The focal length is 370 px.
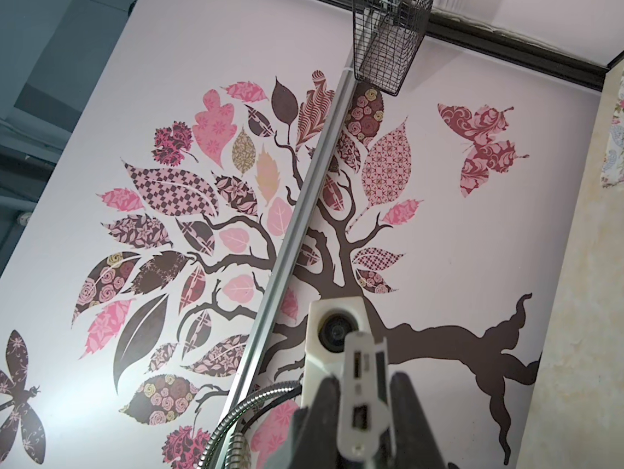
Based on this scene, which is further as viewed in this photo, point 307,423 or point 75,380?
point 75,380

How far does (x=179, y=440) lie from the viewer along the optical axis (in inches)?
27.77

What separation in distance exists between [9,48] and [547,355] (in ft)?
8.645

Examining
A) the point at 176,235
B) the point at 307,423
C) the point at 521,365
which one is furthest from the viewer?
the point at 176,235

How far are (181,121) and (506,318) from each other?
705mm

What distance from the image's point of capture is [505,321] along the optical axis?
62.5 cm

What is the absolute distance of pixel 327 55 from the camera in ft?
2.345

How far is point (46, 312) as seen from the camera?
2.520 feet

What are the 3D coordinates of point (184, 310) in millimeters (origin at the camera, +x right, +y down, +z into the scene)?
(-221, 121, 725)

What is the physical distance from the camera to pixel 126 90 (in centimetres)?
78.6

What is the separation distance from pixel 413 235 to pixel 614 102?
395 mm

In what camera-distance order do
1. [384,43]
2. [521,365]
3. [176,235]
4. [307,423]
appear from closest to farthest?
[307,423], [521,365], [384,43], [176,235]

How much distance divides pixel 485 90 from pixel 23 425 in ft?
3.268

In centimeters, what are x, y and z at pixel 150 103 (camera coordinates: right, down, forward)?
(-31.7, -24.9, 77.3)

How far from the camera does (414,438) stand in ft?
0.240

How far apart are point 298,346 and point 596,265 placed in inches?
19.29

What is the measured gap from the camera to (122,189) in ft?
2.516

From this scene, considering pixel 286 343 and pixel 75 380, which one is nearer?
pixel 286 343

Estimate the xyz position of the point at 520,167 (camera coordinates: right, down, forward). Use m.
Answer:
(0.392, -0.116, 0.630)

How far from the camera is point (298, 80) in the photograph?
0.722 meters

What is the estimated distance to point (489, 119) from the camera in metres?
0.645

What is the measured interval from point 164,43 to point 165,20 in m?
0.050

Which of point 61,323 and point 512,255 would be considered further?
point 61,323
